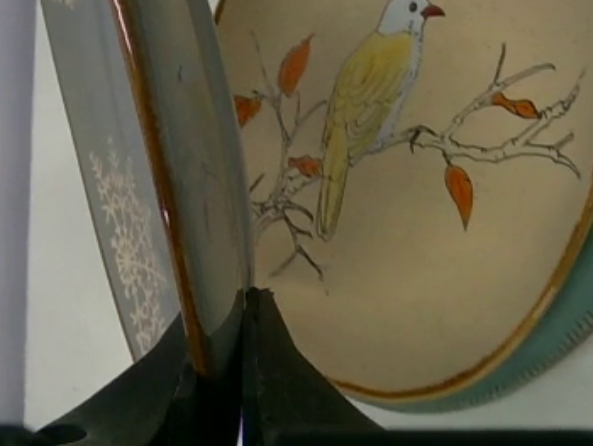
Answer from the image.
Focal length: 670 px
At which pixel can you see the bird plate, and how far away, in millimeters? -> (458,148), 234 mm
